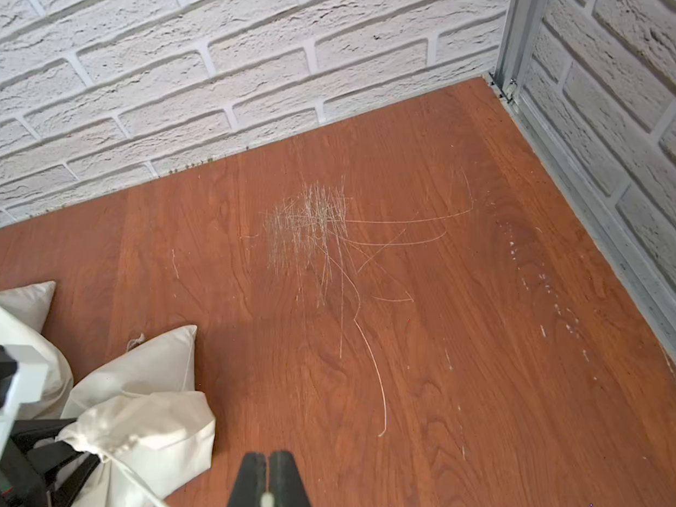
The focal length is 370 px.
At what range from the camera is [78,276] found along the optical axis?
0.518m

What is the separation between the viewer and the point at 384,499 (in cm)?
33.5

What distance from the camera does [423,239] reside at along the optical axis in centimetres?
46.9

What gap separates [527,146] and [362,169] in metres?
0.205

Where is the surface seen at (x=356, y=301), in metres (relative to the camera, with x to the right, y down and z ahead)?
(0.017, 0.053, 0.438)

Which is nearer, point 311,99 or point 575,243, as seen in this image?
point 575,243

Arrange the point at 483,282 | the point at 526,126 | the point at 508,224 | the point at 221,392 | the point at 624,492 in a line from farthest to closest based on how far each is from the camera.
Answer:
1. the point at 526,126
2. the point at 508,224
3. the point at 483,282
4. the point at 221,392
5. the point at 624,492

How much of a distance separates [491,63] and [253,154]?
1.257ft

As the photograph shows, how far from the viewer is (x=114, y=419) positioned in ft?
0.901

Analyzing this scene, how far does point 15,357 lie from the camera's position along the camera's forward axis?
0.201 m

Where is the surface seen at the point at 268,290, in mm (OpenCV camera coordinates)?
(-92, 45, 459)

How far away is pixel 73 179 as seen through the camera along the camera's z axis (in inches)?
22.97

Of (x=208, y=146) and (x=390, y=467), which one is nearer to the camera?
(x=390, y=467)

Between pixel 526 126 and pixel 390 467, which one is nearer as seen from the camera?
pixel 390 467

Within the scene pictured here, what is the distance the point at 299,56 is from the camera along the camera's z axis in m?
0.531

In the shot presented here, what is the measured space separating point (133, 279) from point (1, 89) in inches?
12.38

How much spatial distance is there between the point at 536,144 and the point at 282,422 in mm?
475

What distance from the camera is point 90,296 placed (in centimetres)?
49.5

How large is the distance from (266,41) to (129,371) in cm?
43.7

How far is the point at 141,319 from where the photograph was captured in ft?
1.512

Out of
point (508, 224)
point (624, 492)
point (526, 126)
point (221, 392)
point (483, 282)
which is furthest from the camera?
point (526, 126)

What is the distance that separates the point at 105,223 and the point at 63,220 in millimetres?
92

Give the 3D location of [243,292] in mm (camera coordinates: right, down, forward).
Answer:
(-126, 48, 463)
